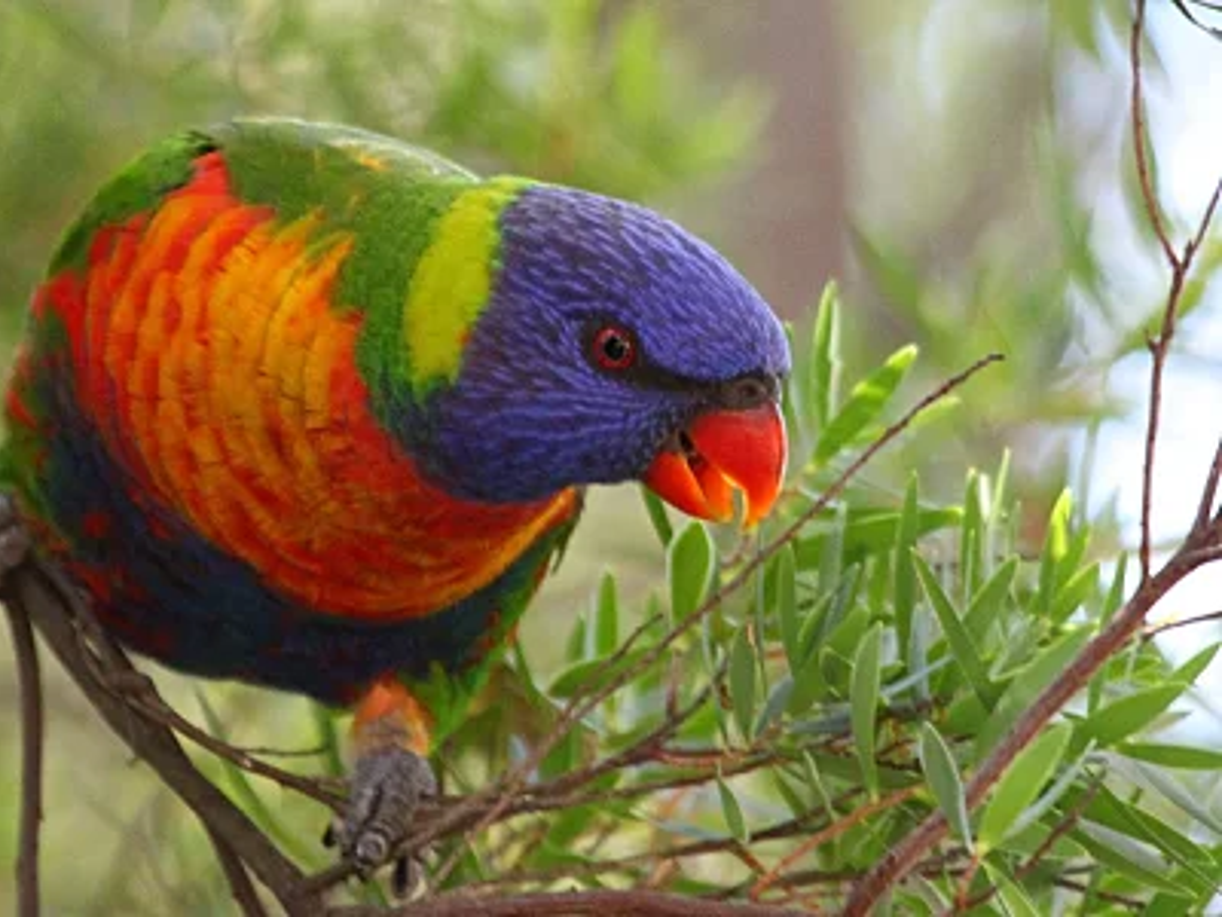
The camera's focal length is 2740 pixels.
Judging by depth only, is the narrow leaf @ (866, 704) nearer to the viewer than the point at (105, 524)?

Yes

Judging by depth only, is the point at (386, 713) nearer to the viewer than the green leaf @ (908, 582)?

No

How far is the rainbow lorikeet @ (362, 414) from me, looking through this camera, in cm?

42.6

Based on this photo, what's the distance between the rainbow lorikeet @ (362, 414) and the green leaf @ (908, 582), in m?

0.091

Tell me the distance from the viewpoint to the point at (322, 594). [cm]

45.7

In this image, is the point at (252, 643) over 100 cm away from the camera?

No

